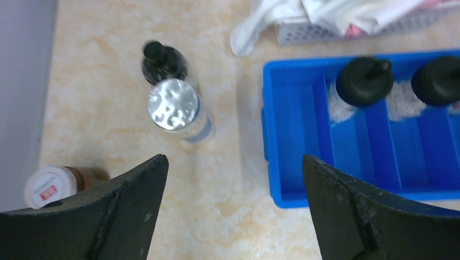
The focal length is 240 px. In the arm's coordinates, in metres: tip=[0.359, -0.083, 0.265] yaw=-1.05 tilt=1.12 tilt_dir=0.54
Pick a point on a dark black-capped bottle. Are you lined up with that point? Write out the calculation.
Dark black-capped bottle: at (162, 60)
Where the gripper would land if it went straight down: (240, 178)
Offset right in the image: about -0.092 m
Offset up in the image: about 0.136 m
Image right, in the arm's axes = (cos(yaw), sin(yaw)) = (cos(-1.05), sin(-1.05)) = (0.498, -0.867)
Image up, in the arm's axes = (-sin(yaw), cos(yaw)) = (0.867, 0.498)
Move = offset right * image right + offset up * image up = -0.092 * (0.498, -0.867) + 0.136 * (0.867, 0.498) = (0.072, 0.147) m
New position = tip + move = (0.359, -0.083) + (0.072, 0.147) = (0.431, 0.064) m
Distance to move = sqrt(0.072^2 + 0.147^2) = 0.164 m
Lined up (within 0.02 m)? 0.164 >= 0.02, so no
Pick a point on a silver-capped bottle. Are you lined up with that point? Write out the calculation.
Silver-capped bottle: at (174, 104)
Where the gripper would land if it went straight down: (240, 178)
Offset right in the image: about -0.067 m
Offset up in the image: about 0.071 m
Image right, in the arm's axes = (cos(yaw), sin(yaw)) = (cos(-1.05), sin(-1.05)) = (0.498, -0.867)
Image up, in the arm's axes = (-sin(yaw), cos(yaw)) = (0.867, 0.498)
Move = offset right * image right + offset up * image up = -0.067 * (0.498, -0.867) + 0.071 * (0.867, 0.498) = (0.028, 0.093) m
New position = tip + move = (0.359, -0.083) + (0.028, 0.093) = (0.387, 0.010) m
Distance to move = sqrt(0.028^2 + 0.093^2) = 0.097 m
Lined up (within 0.02 m)? 0.097 >= 0.02, so no
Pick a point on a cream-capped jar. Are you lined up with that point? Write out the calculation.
Cream-capped jar: at (49, 186)
Where the gripper would land if it went straight down: (240, 178)
Offset right in the image: about -0.242 m
Offset up in the image: about -0.013 m
Image right, in the arm's axes = (cos(yaw), sin(yaw)) = (cos(-1.05), sin(-1.05)) = (0.498, -0.867)
Image up, in the arm's axes = (-sin(yaw), cos(yaw)) = (0.867, 0.498)
Move = offset right * image right + offset up * image up = -0.242 * (0.498, -0.867) + (-0.013) * (0.867, 0.498) = (-0.132, 0.203) m
New position = tip + move = (0.359, -0.083) + (-0.132, 0.203) = (0.227, 0.120) m
Distance to move = sqrt((-0.132)^2 + 0.203^2) = 0.242 m
Lined up (within 0.02 m)? 0.242 >= 0.02, so no
